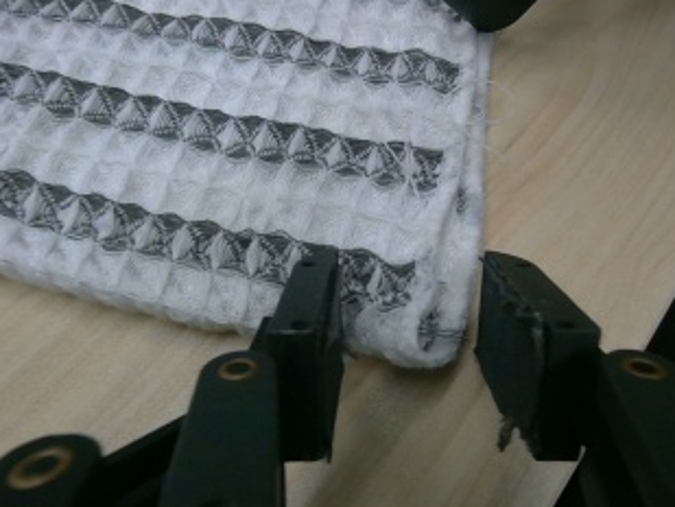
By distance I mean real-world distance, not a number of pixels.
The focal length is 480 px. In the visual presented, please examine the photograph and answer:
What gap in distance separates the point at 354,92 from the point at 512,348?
3.63 inches

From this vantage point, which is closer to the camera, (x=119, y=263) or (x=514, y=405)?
(x=514, y=405)

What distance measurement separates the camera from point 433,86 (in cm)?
13.8

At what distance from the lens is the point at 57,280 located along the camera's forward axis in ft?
0.393

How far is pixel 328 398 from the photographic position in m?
0.075

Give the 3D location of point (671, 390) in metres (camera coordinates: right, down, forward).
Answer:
(0.043, 0.018, 0.058)

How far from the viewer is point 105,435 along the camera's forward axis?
4.15 inches

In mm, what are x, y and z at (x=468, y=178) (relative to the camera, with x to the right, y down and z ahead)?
(35, -20, 125)

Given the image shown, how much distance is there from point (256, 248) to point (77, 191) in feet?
0.174

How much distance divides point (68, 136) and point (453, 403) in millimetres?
127

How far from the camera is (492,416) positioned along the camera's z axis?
0.101 metres

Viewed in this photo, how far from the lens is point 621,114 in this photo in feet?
0.429

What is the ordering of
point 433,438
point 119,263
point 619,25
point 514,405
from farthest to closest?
point 619,25, point 119,263, point 433,438, point 514,405

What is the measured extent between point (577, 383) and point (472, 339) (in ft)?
0.134

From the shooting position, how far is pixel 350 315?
10.7 cm

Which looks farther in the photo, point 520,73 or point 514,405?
point 520,73

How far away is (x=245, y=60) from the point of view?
148 mm

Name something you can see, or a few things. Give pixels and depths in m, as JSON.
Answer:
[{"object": "striped towel", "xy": [182, 158], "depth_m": 0.134}]
